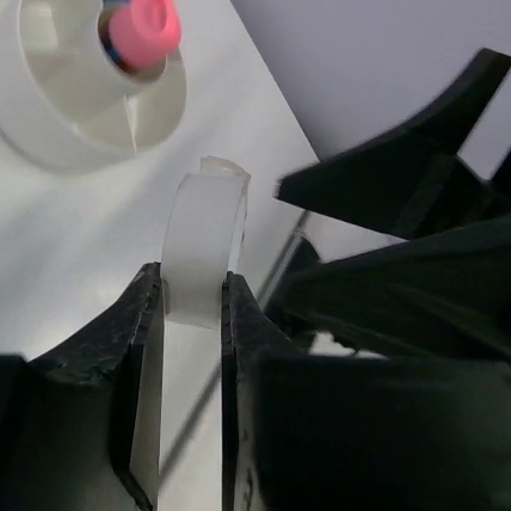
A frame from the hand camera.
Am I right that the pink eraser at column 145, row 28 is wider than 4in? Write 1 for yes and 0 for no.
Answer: 0
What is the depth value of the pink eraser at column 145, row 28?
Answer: 11.8in
